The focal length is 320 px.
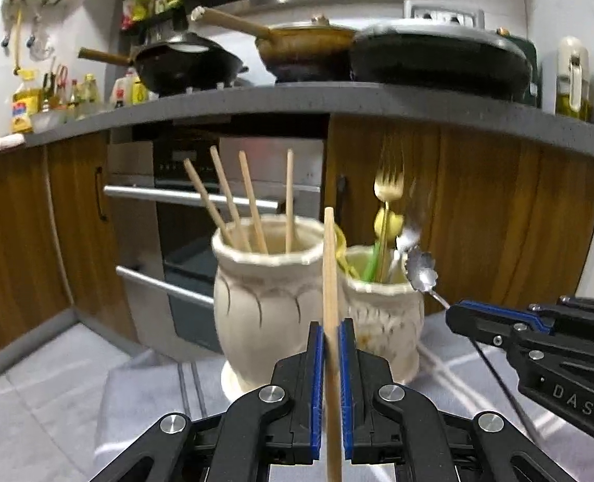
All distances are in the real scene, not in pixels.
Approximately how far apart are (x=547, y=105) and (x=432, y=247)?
554 millimetres

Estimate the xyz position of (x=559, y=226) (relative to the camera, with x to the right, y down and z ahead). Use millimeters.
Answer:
(379, -26, 352)

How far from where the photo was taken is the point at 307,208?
0.516m

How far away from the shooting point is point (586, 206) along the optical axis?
0.323 meters

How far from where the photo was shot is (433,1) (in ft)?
1.225

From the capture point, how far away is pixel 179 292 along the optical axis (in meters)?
0.651

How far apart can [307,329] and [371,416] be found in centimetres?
12.7

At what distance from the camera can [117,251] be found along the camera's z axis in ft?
2.591

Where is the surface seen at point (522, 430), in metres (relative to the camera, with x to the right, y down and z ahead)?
(0.197, 0.170, 0.195)

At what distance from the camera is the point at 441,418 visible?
0.062 metres

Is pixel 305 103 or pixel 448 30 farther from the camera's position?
pixel 305 103

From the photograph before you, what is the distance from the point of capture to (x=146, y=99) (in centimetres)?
123.2

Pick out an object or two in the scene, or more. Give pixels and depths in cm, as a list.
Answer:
- wooden chopstick (331, 274): 14.1 cm
- ceramic holder (269, 304): 18.9 cm
- oven (187, 222): 64.0 cm
- grey striped mat (146, 398): 24.7 cm

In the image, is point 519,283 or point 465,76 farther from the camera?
point 519,283

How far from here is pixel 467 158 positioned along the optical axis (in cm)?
39.1

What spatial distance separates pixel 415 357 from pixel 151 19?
1533mm

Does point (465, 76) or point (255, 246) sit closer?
point (255, 246)

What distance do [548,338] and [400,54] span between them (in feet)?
1.215
